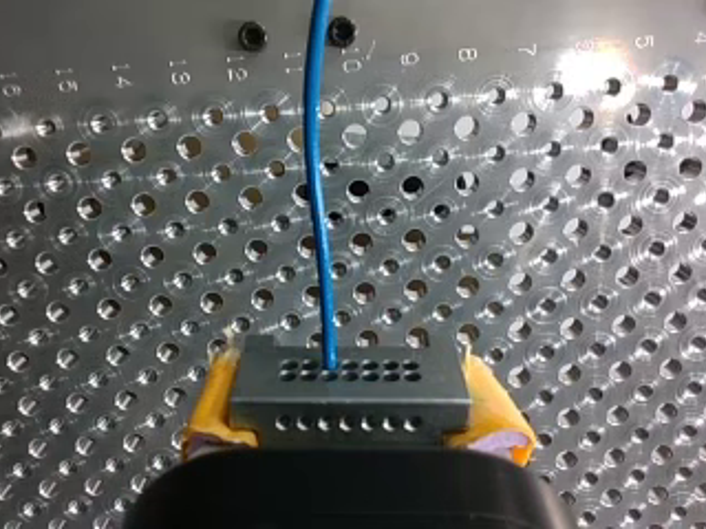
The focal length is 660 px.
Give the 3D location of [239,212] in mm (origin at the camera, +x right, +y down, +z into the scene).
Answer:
(-42, -19, 247)

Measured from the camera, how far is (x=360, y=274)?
0.255 metres

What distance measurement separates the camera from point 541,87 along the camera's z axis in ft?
0.775

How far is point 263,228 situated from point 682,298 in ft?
0.536

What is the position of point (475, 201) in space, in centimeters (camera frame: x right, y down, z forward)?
(4.5, -2.3, 24.8)

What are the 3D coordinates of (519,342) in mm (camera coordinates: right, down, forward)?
(66, 31, 264)

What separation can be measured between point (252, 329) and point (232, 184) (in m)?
0.058

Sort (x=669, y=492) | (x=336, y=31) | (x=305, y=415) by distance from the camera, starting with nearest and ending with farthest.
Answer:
(x=305, y=415) < (x=336, y=31) < (x=669, y=492)

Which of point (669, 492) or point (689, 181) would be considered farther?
point (669, 492)

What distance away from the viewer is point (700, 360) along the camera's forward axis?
0.267 metres

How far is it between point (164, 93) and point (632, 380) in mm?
211

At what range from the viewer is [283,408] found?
0.352 ft

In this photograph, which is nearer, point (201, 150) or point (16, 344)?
point (201, 150)

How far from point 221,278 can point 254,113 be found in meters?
0.064

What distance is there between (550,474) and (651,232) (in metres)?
0.110

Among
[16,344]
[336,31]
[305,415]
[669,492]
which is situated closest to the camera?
[305,415]

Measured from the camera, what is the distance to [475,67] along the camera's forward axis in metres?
0.234

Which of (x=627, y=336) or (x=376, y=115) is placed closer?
(x=376, y=115)

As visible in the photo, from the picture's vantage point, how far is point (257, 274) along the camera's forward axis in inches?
10.02

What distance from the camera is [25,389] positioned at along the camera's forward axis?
268 millimetres

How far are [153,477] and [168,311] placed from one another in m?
0.076

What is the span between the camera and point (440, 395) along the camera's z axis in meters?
0.109

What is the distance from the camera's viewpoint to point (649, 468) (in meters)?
0.282
